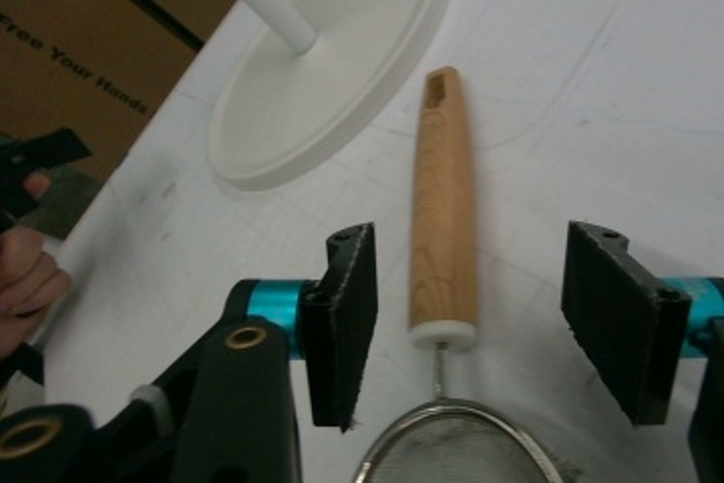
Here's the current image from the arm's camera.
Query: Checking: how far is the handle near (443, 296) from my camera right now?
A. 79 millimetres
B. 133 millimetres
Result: B
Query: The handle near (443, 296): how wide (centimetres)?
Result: 2.1 centimetres
